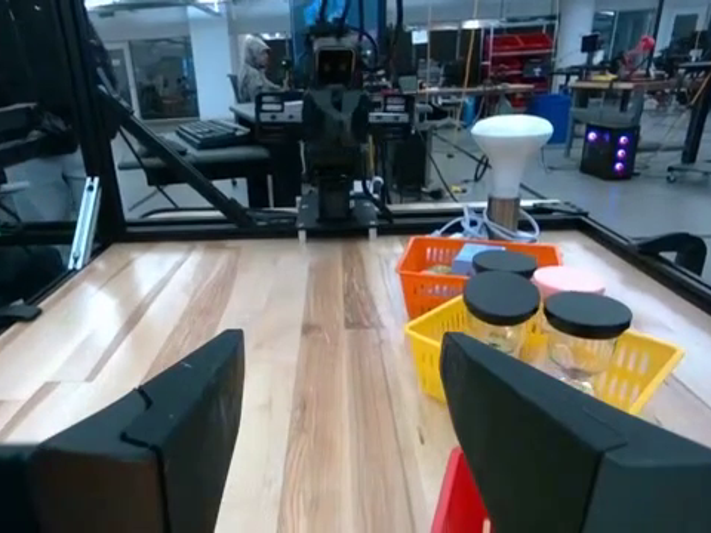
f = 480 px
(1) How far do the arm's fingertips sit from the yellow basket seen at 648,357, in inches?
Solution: 12.6 in
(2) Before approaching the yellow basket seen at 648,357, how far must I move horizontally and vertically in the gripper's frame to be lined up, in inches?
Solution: right by 9.0 in, down by 4.6 in
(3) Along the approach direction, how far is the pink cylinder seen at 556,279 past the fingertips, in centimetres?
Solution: 20.9 cm
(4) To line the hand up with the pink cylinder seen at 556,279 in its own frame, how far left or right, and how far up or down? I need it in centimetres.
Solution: right by 16.4 cm, down by 6.5 cm
